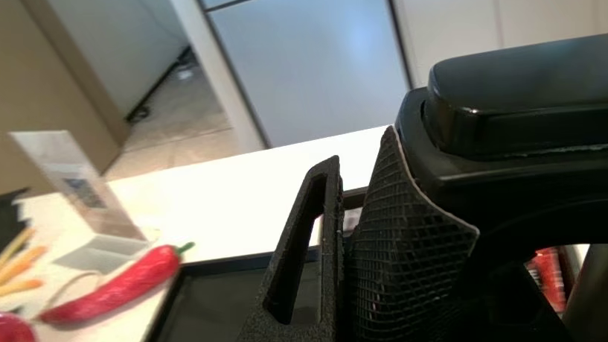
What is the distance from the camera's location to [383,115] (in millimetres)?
1912

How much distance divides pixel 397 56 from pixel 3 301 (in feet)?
4.805

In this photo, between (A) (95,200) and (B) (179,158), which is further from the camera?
(B) (179,158)

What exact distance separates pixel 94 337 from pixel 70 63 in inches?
109.55

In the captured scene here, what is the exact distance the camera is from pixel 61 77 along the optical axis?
110.51 inches

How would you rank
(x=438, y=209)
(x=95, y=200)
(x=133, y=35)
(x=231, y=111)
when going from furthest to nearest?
(x=133, y=35) > (x=231, y=111) > (x=95, y=200) > (x=438, y=209)

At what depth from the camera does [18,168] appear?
2435 mm

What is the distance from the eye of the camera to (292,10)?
1695 mm

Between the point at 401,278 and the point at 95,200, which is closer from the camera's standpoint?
the point at 401,278

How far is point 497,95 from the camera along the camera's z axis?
6.3 centimetres

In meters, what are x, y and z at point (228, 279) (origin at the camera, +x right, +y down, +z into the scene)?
(-0.072, 0.106, 0.469)

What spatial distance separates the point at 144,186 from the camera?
0.694 m

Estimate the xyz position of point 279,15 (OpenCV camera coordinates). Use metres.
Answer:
(-0.080, -0.536, 1.717)

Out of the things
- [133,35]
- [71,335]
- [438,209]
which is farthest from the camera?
[133,35]

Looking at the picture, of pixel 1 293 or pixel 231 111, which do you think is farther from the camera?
pixel 231 111

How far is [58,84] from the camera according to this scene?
278.6cm

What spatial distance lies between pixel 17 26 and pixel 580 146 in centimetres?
303.7

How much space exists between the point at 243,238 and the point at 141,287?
113mm

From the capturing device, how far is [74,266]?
1.944 ft

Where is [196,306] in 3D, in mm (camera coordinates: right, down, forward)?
(-99, 127, 453)

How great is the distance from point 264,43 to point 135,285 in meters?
1.431

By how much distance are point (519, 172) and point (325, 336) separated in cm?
4.0

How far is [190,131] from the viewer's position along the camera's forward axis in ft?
10.102
